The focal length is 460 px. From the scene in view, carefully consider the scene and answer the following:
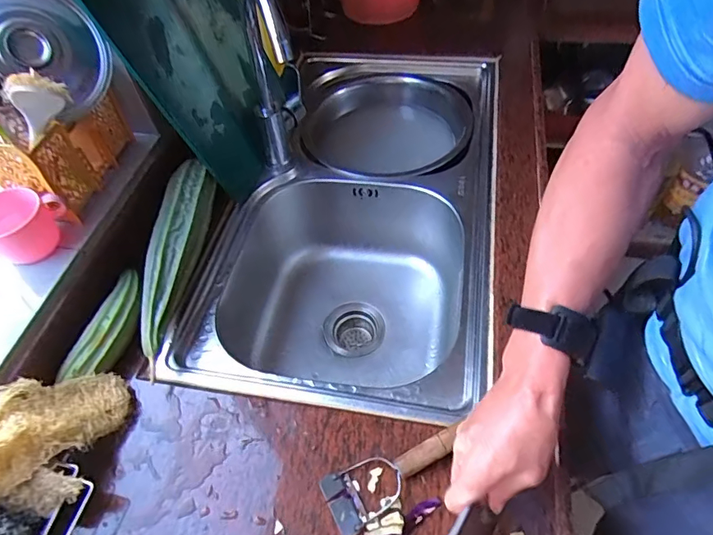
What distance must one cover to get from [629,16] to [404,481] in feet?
4.862

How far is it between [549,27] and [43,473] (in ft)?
4.687

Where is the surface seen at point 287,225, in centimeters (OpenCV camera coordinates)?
(-12.6, -7.8, 84.7)

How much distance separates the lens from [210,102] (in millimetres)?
717

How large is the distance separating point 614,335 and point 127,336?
546 mm

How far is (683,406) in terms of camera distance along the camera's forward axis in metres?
0.347

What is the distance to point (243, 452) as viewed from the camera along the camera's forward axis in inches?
20.03

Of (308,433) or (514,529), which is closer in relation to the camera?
(514,529)

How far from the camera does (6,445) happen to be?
17.44 inches

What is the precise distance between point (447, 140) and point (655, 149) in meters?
0.638

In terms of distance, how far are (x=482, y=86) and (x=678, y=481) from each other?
0.776 metres

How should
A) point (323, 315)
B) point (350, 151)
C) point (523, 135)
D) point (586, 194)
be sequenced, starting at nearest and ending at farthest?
point (586, 194) < point (523, 135) < point (323, 315) < point (350, 151)

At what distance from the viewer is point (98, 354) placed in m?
0.555

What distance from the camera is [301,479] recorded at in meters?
0.489

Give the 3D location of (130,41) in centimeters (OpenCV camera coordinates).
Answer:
(-29.8, -29.8, 60.8)

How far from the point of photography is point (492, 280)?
0.620 meters

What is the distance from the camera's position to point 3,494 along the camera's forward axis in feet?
1.444

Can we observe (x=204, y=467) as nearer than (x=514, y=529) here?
No

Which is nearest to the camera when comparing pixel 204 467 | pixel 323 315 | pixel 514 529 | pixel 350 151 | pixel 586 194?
pixel 586 194

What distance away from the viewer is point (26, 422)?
1.513 ft

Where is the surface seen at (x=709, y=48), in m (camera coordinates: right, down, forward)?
(0.205, -0.128, 0.269)

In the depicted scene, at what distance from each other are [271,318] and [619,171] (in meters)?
0.619

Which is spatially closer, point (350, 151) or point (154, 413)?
point (154, 413)
